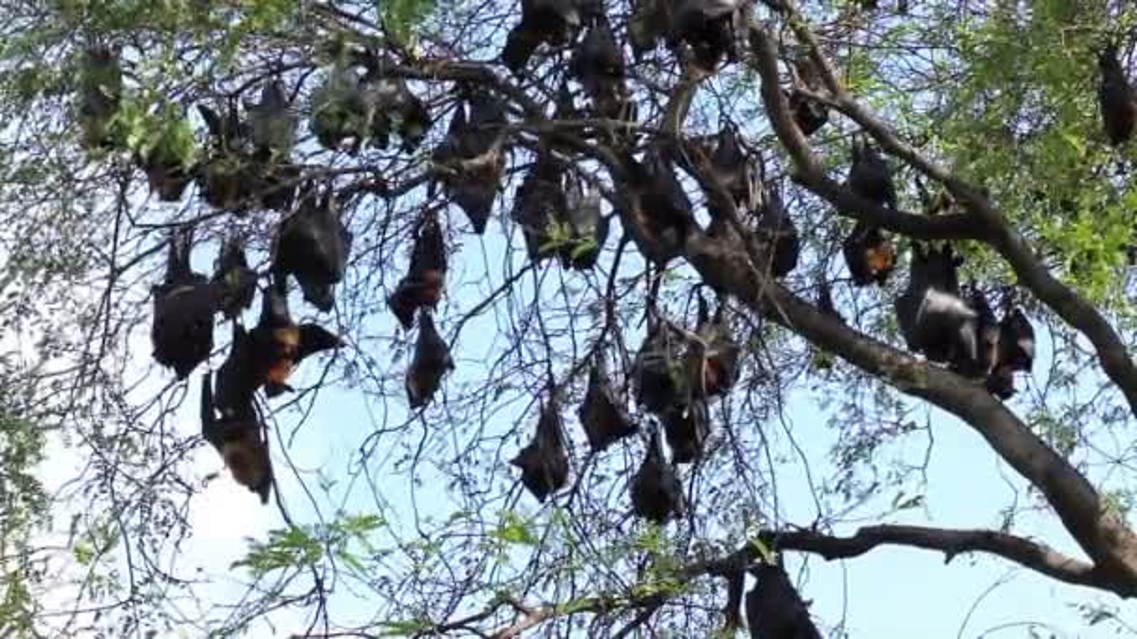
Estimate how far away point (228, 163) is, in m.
5.965
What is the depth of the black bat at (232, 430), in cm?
596.9
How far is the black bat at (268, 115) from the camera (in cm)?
604.7
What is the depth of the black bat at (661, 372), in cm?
662.1
